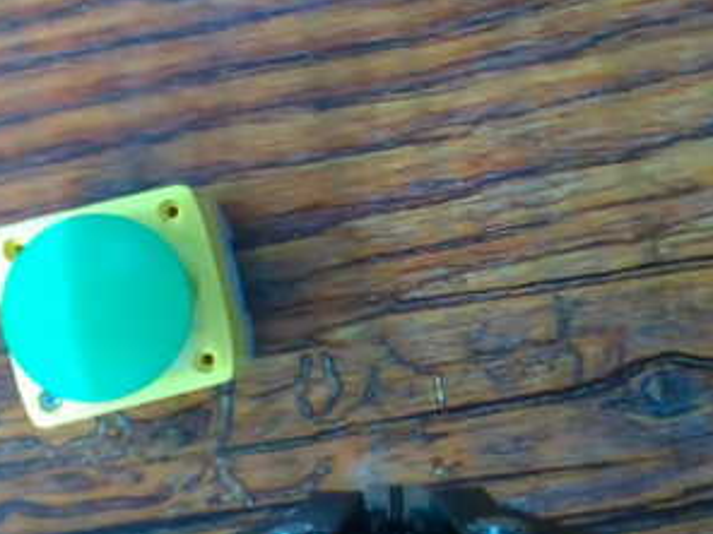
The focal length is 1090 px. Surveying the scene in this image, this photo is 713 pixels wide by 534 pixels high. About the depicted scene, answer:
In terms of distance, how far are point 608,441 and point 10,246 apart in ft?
0.772

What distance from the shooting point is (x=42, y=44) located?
43.9 centimetres

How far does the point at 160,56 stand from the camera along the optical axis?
438 mm

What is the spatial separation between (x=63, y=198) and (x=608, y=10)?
23.1cm

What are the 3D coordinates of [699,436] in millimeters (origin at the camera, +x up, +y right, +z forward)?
(-67, 136, 430)

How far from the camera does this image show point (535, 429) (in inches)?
16.98

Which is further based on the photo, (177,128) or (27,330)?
(177,128)

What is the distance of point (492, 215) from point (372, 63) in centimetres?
7.8

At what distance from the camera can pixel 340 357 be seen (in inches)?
17.09

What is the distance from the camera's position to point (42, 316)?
0.352m

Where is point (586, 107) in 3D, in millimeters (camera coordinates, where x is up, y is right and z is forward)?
(65, 93, 433)

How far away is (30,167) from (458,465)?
8.13 inches

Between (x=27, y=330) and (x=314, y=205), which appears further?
(x=314, y=205)

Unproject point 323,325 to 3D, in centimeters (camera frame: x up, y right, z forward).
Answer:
(-2.3, -1.3, 43.5)

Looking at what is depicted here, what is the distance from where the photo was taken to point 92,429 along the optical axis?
436mm

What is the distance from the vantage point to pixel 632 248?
432mm

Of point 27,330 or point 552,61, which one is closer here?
point 27,330

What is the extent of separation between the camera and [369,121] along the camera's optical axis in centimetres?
43.5

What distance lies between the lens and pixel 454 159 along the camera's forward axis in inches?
17.10

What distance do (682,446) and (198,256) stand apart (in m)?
0.206

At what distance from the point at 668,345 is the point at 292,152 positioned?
0.554ft
